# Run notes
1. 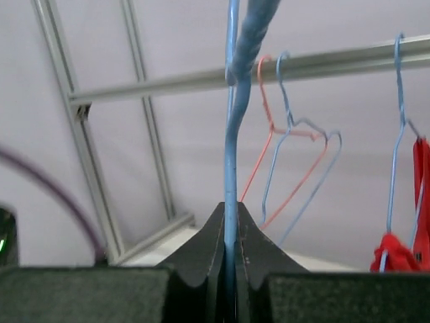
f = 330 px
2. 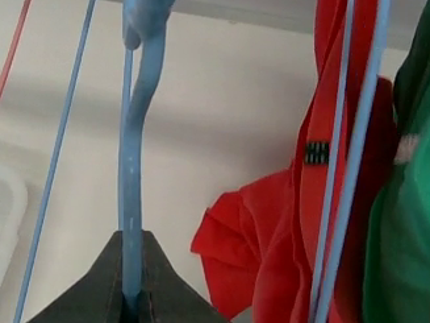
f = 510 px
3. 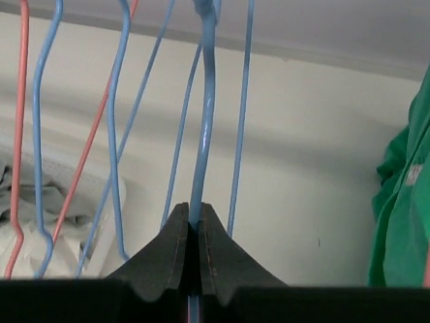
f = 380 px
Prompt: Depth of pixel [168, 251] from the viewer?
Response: 0.094 m

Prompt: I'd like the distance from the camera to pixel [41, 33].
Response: 0.721 m

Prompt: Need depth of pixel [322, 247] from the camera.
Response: 0.531 m

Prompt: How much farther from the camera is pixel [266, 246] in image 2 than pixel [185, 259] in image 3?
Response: 0.351 m

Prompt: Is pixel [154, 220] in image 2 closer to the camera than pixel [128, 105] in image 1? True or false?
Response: True

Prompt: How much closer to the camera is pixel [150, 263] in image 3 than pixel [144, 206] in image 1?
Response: 1.038 m

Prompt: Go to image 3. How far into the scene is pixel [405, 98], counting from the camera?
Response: 0.604 m

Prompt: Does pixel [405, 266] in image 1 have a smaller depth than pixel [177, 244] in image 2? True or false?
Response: True

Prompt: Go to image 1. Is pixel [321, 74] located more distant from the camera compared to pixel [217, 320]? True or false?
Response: True

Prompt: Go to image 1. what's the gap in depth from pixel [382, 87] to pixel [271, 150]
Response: 0.222 m

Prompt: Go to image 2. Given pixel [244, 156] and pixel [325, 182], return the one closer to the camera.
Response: Pixel [325, 182]

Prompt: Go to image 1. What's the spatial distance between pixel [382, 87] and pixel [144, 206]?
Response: 0.809 m

